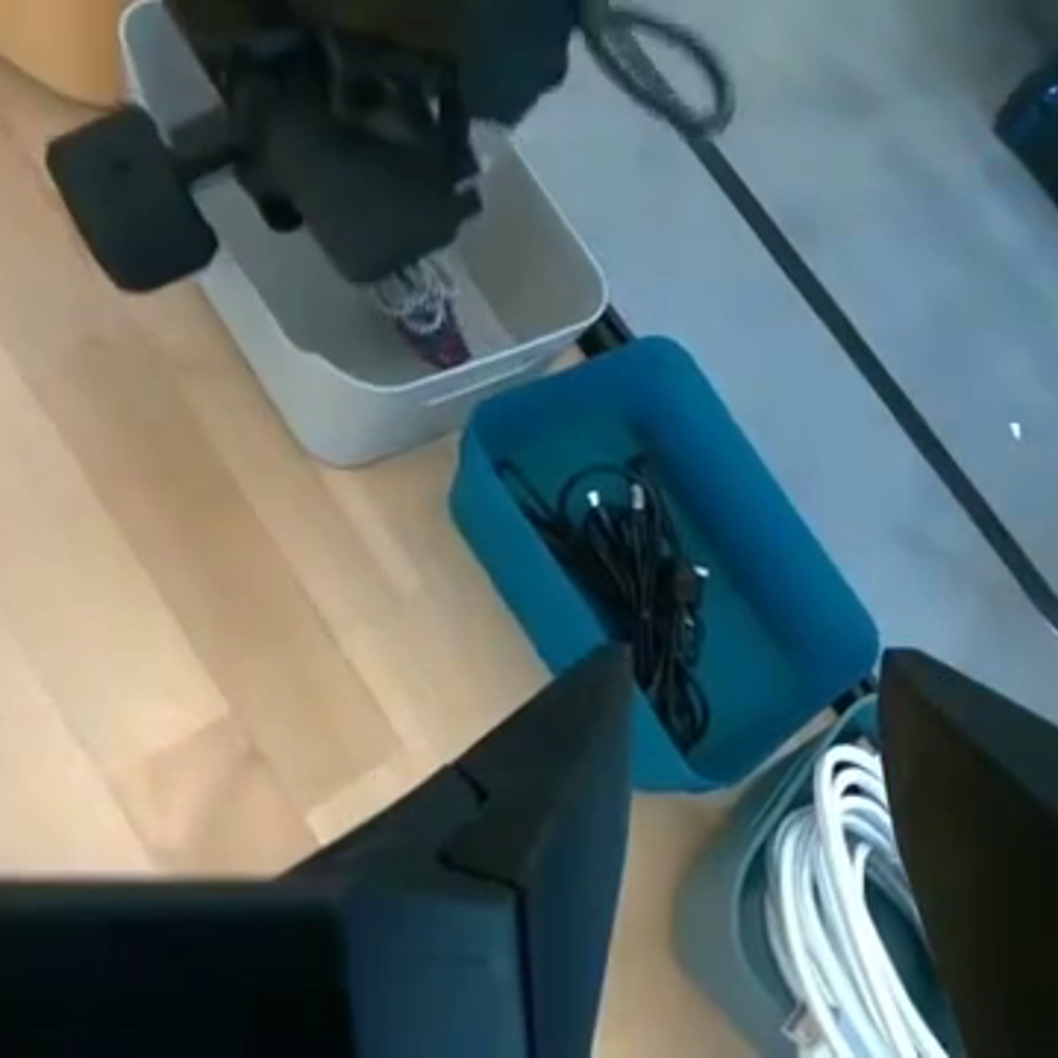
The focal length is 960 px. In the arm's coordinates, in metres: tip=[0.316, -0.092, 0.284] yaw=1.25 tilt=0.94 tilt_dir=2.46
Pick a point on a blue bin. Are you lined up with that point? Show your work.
Blue bin: at (765, 574)
Going straight down, the gripper lands at: (342, 926)
Gap right in the picture ≈ 0.173 m
Gap up in the picture ≈ 0.169 m
Picture right, in the arm's axes = (cos(yaw), sin(yaw)) = (cos(1.25), sin(1.25)) = (0.315, 0.949)
Picture up, in the arm's axes = (-sin(yaw), cos(yaw)) = (-0.949, 0.315)
Move = gap right × picture right + gap up × picture up = 0.173 × (0.315, 0.949) + 0.169 × (-0.949, 0.315) = (-0.106, 0.217) m
Target = tip + move = (0.316, -0.092) + (-0.106, 0.217) = (0.210, 0.125) m
Length of the move = √((-0.106)² + 0.217²) = 0.242 m
Lined up (within 0.02 m)? 0.242 ≥ 0.02, so no
